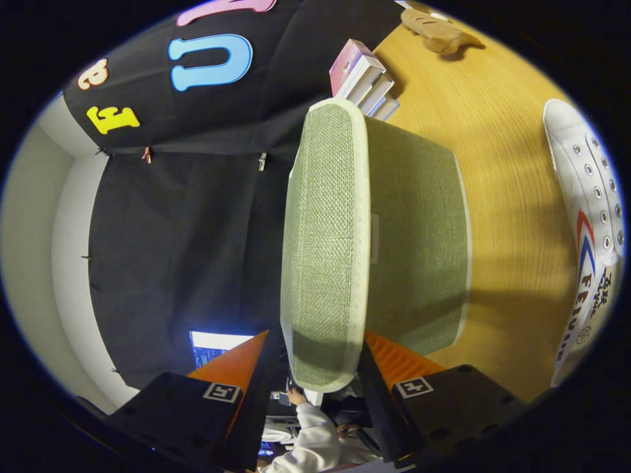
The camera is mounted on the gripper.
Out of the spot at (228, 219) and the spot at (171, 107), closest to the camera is the spot at (171, 107).
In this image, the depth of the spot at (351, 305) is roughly 4.0 inches.
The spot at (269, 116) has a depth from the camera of 33.1 inches.
